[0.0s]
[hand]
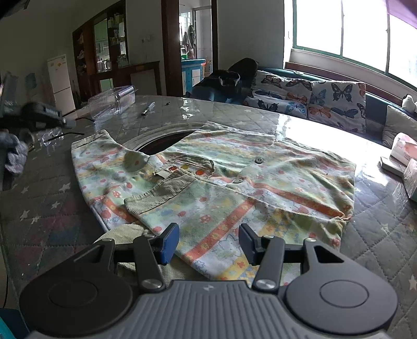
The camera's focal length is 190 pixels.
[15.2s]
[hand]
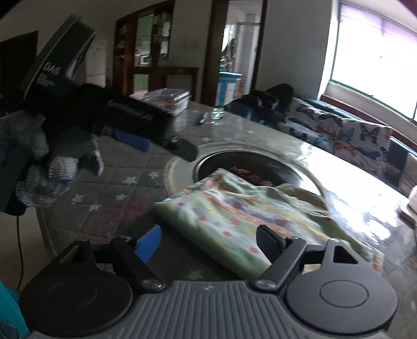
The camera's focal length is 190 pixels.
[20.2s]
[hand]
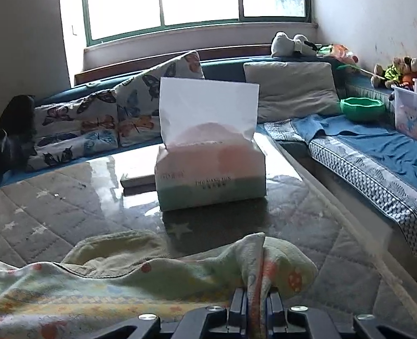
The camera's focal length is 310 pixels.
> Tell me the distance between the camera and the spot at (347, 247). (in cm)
24.2 centimeters
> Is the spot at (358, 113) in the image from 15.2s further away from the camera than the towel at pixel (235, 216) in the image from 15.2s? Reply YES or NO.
YES
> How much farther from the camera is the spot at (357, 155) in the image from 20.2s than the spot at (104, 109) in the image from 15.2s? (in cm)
103.1 centimeters
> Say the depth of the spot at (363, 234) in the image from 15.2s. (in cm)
24.3 centimeters
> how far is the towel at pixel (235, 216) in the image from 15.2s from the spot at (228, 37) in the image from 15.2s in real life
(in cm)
426.1 centimeters
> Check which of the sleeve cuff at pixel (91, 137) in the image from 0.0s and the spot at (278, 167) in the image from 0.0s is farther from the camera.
the sleeve cuff at pixel (91, 137) in the image from 0.0s
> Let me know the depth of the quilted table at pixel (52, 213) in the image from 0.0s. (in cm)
21.5 centimeters
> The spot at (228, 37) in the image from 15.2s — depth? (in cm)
321.9 centimeters
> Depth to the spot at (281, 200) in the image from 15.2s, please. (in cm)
28.1 centimeters
